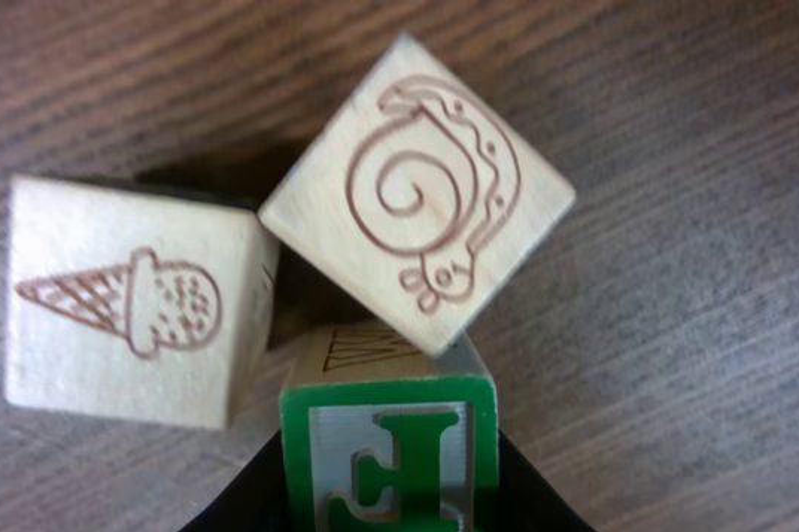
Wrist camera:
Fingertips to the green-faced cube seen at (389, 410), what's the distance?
1.3 in
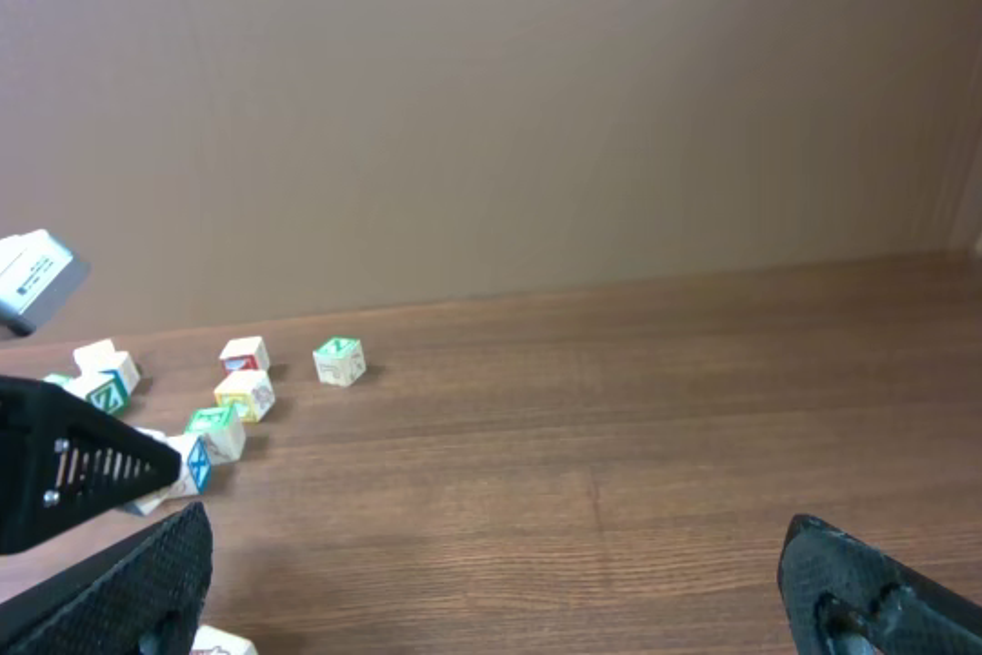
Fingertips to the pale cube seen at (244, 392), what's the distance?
15.8 in
